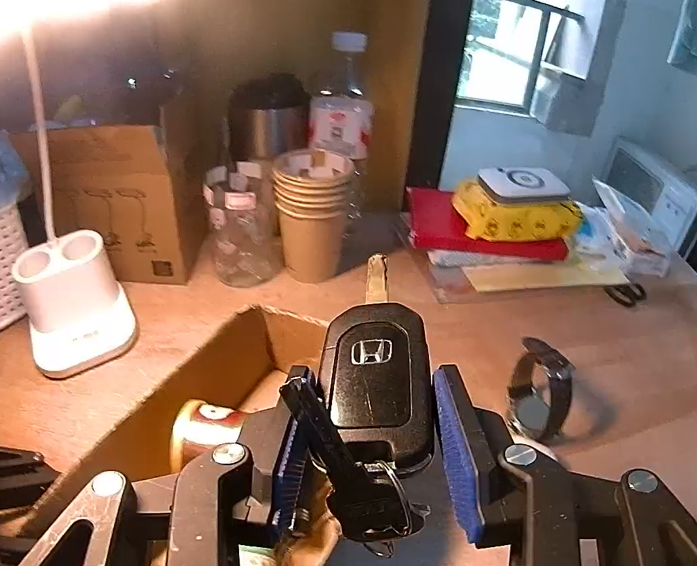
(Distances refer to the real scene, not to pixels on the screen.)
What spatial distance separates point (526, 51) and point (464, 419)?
2460 millimetres

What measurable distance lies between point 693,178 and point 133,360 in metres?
2.451

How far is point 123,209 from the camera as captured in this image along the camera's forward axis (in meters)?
0.332

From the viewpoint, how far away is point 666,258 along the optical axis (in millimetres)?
418

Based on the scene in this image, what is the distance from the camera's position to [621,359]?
33.4 centimetres

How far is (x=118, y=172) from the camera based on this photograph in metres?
0.305

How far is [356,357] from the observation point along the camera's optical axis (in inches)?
4.99

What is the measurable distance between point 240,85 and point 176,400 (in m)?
0.320

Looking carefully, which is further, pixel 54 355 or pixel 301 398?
pixel 54 355

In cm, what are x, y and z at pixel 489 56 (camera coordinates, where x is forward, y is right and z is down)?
(207.5, 81.3, -132.9)

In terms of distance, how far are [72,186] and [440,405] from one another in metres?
0.365

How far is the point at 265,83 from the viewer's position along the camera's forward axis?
1.282 ft

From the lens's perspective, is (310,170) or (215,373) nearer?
(215,373)

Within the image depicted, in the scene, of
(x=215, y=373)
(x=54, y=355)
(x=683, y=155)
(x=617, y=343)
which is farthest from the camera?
(x=683, y=155)

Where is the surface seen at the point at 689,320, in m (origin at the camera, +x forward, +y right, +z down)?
(0.374, 0.406, 0.050)

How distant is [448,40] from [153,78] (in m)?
0.359

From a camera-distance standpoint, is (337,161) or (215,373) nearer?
(215,373)

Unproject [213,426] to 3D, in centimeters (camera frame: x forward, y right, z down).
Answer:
(21.3, -7.6, 8.0)

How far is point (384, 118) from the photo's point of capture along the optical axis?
0.406 m

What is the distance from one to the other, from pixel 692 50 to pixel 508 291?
1.686 m

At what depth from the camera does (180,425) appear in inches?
8.25

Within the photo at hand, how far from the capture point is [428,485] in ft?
0.820

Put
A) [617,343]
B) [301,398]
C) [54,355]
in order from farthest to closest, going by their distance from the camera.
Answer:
1. [617,343]
2. [54,355]
3. [301,398]
